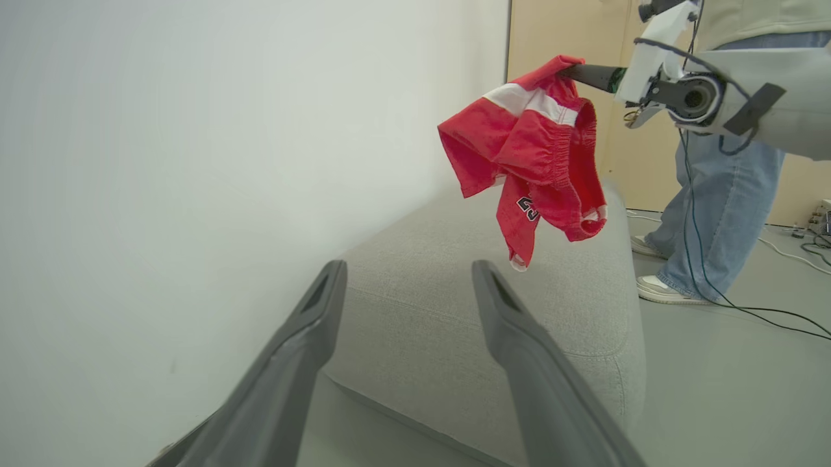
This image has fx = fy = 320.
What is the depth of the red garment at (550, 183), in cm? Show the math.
Real size: about 21.8 cm
Edges: (502, 85), (578, 240)
Apparent size = sqrt((578 - 502)^2 + (240 - 85)^2) = 173 px
Distance from the camera = focal length * real size / apparent size = 320 * 21.8 / 173 = 40.3 cm
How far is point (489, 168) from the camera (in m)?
0.448
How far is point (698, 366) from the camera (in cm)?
80.6
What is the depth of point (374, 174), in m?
1.026
